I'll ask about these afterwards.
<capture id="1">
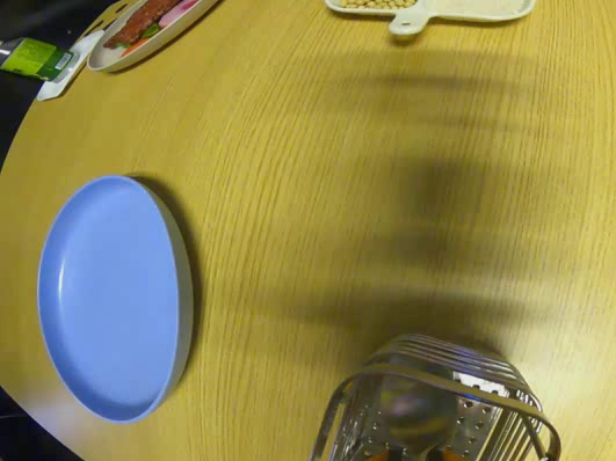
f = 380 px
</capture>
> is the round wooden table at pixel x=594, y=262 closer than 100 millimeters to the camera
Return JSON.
{"value": false}
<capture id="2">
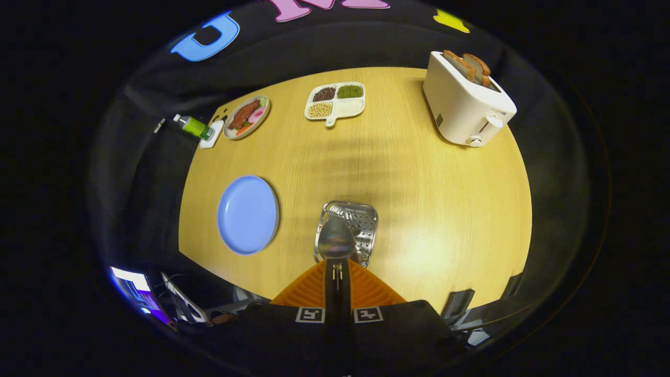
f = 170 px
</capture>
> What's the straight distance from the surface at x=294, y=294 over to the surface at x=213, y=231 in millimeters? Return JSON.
{"value_mm": 491}
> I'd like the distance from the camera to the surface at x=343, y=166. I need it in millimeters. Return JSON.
{"value_mm": 345}
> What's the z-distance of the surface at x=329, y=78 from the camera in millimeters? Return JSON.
{"value_mm": 456}
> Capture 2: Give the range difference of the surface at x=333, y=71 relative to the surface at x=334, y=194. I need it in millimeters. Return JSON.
{"value_mm": 130}
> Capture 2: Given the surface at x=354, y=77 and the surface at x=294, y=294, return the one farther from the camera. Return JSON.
{"value": "surface at x=354, y=77"}
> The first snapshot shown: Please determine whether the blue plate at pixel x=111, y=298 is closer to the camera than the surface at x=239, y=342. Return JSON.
{"value": false}
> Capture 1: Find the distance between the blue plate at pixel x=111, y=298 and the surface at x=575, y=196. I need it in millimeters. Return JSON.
{"value_mm": 354}
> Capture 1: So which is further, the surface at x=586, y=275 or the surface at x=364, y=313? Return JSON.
{"value": "surface at x=364, y=313"}
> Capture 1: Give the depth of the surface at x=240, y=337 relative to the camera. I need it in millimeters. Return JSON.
{"value_mm": 244}
